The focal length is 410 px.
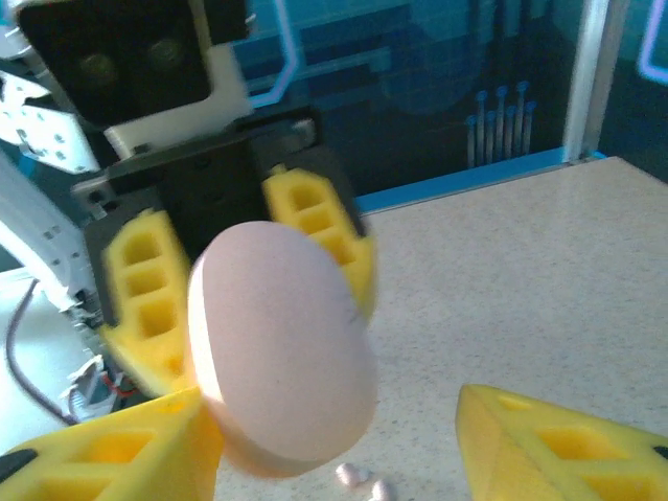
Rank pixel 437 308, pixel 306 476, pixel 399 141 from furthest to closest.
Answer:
1. pixel 399 141
2. pixel 437 308
3. pixel 306 476

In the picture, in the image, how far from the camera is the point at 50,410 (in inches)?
15.45

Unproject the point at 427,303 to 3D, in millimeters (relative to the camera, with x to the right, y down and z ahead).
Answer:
(120, 69, 528)

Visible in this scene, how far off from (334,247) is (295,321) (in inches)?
1.60

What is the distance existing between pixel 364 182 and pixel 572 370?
0.48 m

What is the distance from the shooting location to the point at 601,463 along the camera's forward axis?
5.8 cm

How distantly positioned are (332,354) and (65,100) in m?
0.10

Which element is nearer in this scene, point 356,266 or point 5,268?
point 356,266

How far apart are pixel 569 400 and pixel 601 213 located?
33.5 centimetres

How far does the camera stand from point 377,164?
2.512 ft

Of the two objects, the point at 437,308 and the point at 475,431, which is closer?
the point at 475,431

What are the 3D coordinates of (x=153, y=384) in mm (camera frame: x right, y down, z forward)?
(-49, 36, 110)

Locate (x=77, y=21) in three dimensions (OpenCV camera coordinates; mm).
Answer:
(-61, -54, 96)

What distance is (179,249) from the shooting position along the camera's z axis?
0.437ft

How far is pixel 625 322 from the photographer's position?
447 millimetres

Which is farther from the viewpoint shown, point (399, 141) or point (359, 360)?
point (399, 141)

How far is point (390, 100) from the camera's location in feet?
2.30

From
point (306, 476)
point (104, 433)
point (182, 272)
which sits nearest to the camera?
point (104, 433)

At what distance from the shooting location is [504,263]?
21.99 inches

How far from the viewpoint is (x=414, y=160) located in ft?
2.53

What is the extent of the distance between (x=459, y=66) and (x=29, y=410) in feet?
2.64

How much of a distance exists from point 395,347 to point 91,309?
1.090 ft

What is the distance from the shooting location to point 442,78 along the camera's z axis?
2.272ft
